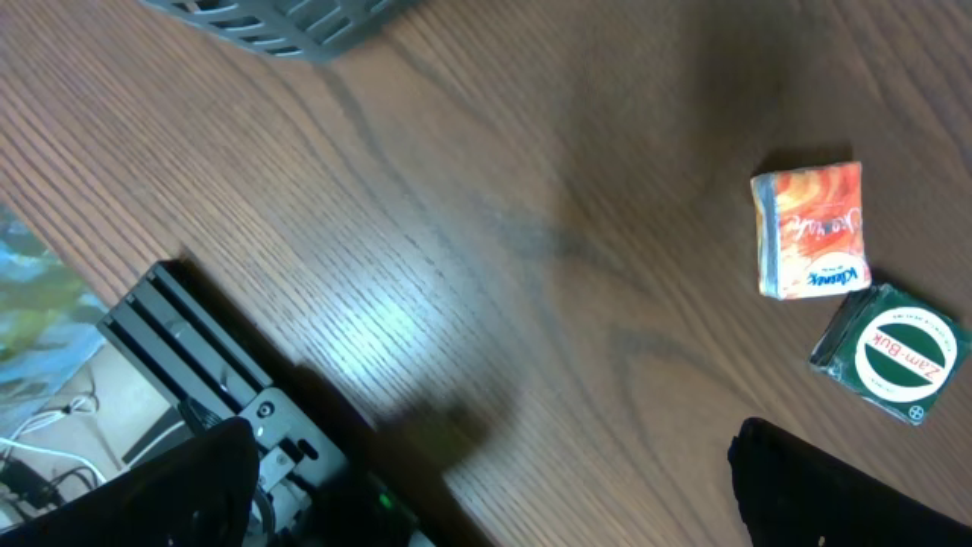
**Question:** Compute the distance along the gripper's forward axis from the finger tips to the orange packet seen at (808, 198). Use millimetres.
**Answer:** 192

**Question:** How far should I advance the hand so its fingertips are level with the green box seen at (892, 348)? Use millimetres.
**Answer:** 165

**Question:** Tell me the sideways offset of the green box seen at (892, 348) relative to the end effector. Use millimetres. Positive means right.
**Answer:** +233

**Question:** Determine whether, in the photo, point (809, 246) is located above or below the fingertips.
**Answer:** Above

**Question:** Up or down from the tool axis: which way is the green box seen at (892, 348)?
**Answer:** down

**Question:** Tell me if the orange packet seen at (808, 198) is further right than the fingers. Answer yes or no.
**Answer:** Yes

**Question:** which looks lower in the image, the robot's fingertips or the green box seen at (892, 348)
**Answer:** The robot's fingertips

